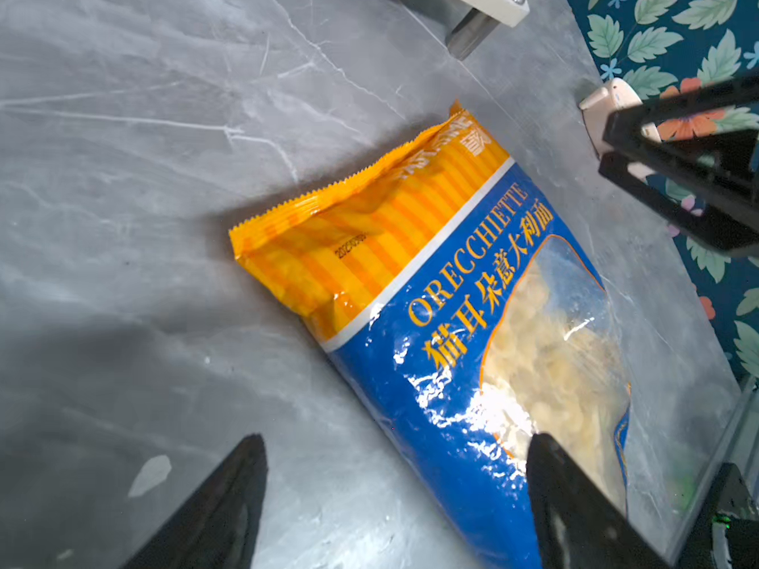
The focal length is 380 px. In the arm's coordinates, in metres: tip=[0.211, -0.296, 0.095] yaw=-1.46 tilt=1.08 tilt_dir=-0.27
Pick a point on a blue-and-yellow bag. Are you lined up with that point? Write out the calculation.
Blue-and-yellow bag: pixel (445, 343)
Going straight down, the gripper lands at: (277, 459)
Gap right in the picture ≈ 0.050 m
Gap up in the picture ≈ 0.041 m
Picture right, in the arm's axes = (cos(yaw), sin(yaw)) = (cos(-1.46), sin(-1.46)) = (0.111, -0.994)
Picture up, in the arm's axes = (-sin(yaw), cos(yaw)) = (0.994, 0.111)
Move = gap right × picture right + gap up × picture up = 0.050 × (0.111, -0.994) + 0.041 × (0.994, 0.111) = (0.046, -0.045) m
Goal = tip + move = (0.211, -0.296) + (0.046, -0.045) = (0.257, -0.341) m
Length of the move = √(0.046² + (-0.045)²) = 0.064 m
Lined up (within 0.02 m)? 0.064 ≥ 0.02, so no
